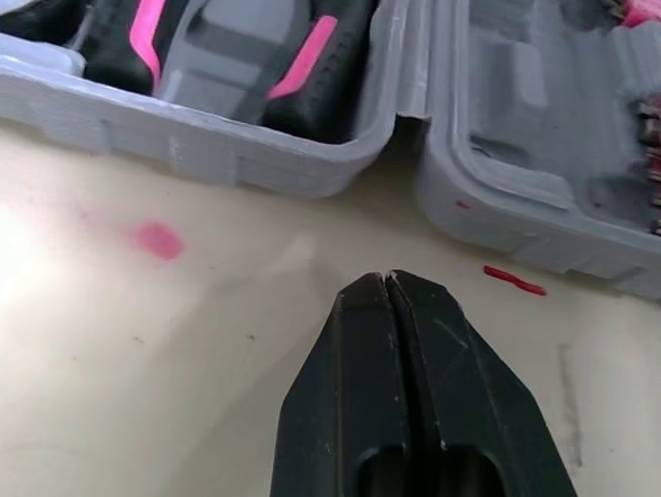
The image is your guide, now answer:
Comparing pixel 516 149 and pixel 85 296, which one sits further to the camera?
pixel 516 149

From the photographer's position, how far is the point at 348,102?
0.357 feet

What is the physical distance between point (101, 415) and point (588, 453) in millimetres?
89

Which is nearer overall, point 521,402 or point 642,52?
point 521,402

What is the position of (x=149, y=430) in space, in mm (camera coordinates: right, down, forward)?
(-29, 29, 83)

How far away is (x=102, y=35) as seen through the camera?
0.10 m

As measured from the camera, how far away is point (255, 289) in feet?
0.32

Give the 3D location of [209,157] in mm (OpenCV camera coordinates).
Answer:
(-23, -17, 99)

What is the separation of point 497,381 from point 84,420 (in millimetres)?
63

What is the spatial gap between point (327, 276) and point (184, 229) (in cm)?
2.9

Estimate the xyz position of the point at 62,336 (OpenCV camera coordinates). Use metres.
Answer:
(-0.044, 0.015, 0.086)

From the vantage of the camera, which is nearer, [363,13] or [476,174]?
[476,174]

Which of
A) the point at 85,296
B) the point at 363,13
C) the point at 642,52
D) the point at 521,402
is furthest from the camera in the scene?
the point at 642,52

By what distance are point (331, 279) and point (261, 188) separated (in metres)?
0.02

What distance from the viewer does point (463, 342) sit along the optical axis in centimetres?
7.1

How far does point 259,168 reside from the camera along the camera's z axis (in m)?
0.10

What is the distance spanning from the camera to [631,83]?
0.447ft

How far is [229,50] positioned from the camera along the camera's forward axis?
0.11 metres

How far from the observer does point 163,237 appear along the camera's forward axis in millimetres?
98

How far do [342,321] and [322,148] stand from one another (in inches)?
1.35

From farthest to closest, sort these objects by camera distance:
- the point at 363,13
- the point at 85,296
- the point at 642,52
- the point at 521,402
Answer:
the point at 642,52, the point at 363,13, the point at 85,296, the point at 521,402

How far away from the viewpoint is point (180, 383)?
87 millimetres

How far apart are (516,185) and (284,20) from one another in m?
0.07
